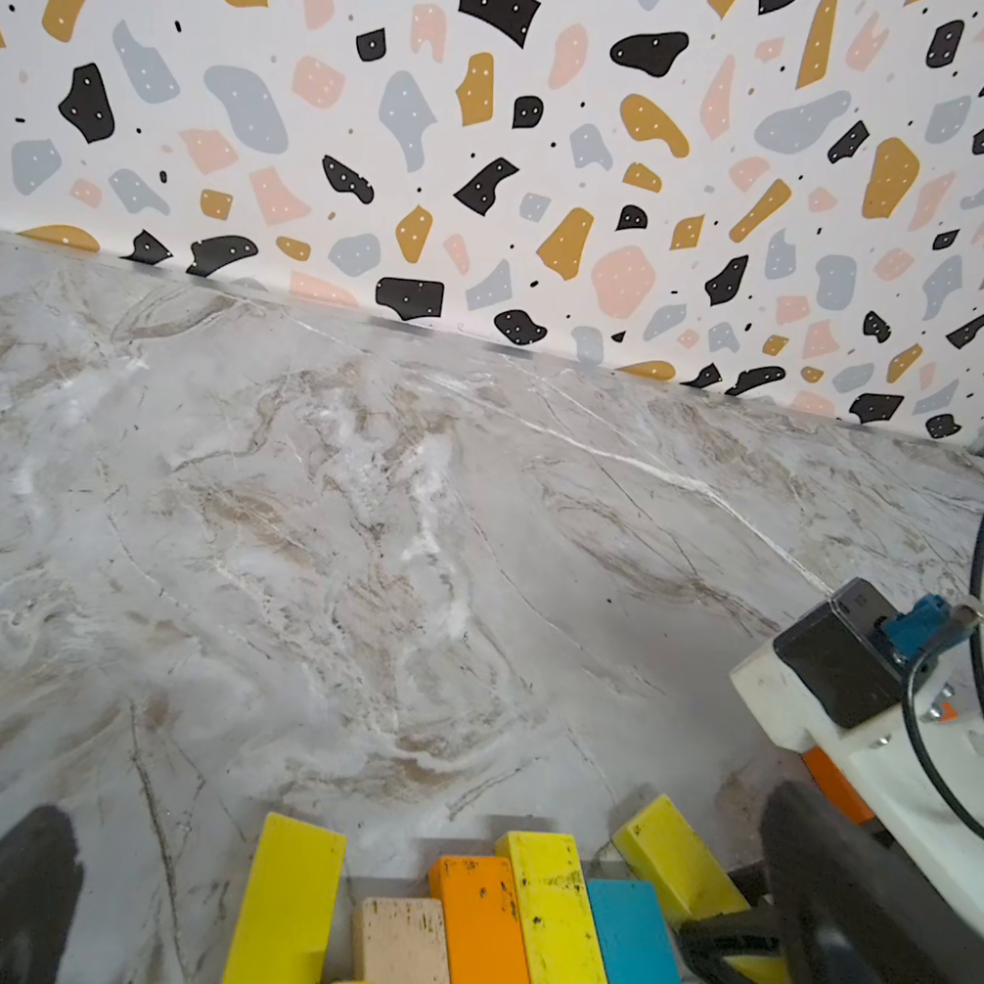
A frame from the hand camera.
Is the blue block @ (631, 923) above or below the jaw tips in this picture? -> below
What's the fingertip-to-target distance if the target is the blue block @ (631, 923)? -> 21 cm
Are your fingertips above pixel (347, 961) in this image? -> yes
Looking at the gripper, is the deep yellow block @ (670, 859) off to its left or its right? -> right
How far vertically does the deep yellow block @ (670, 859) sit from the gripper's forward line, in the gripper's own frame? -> down: 17 cm
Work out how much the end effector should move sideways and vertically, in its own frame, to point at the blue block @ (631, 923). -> right: 9 cm, down: 17 cm
